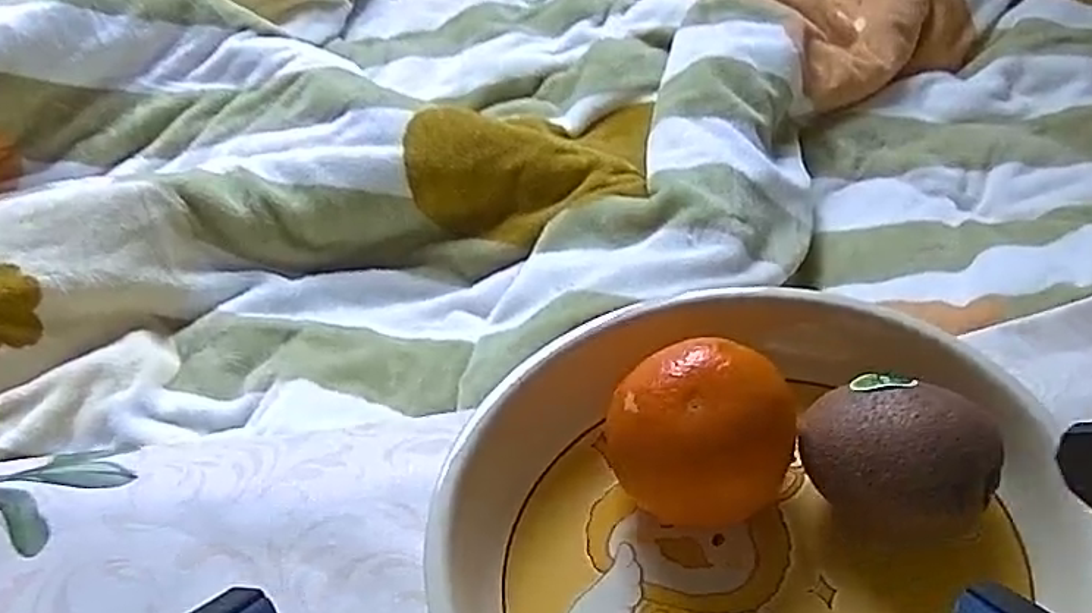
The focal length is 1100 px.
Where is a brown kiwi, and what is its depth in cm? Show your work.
Pixel: (901, 459)
Edge pixels: (797, 441), (1000, 481)
Span in the image = sqrt((1000 - 797)**2 + (481 - 441)**2) = 207 px
Physical span ~ 6.1 cm
Depth = focal length * physical span / span in the image = 1100 * 6.1 / 207 = 32.4 cm
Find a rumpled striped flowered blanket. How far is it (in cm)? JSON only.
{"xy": [263, 148], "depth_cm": 73.1}
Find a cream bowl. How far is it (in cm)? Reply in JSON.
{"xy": [468, 588], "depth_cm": 29.4}
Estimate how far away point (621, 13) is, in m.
0.905
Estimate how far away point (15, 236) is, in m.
0.656
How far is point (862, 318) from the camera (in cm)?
35.3
